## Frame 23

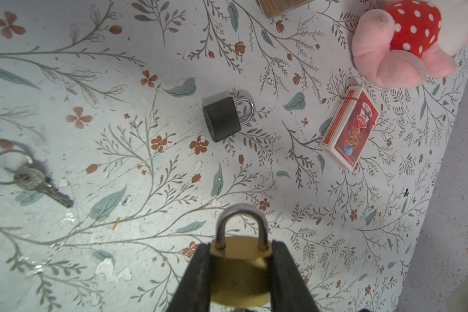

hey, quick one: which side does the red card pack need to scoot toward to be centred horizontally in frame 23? Left
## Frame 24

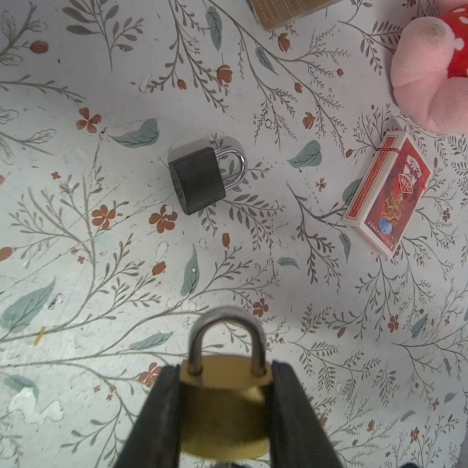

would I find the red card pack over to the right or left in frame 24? Right
